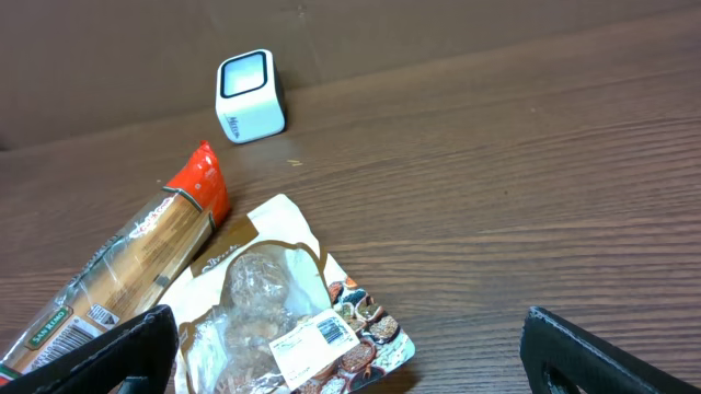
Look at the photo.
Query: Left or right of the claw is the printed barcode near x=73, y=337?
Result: left
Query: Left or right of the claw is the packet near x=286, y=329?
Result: left
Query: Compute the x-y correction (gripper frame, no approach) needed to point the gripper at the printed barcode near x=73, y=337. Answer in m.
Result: 0.204 to the left; 0.134 down
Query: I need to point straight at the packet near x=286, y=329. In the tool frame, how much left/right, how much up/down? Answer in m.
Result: 0.041 to the left; 0.110 down
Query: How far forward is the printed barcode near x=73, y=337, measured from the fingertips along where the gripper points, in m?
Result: 0.121
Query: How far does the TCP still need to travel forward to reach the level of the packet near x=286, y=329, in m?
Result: 0.107
